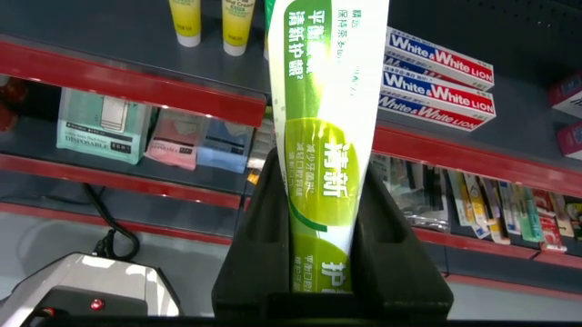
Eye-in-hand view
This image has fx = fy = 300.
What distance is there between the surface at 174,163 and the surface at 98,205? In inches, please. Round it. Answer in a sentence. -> A string stretched from the surface at 174,163 to the surface at 98,205 would measure 19in.
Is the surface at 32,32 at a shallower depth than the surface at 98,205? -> Yes.
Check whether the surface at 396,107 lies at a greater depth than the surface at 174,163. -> No.
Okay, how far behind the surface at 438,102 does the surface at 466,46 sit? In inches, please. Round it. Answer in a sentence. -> The front-to-back separation from the surface at 438,102 back to the surface at 466,46 is 5in.
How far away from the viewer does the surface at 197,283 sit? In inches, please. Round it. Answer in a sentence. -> The surface at 197,283 has a depth from the camera of 45in.
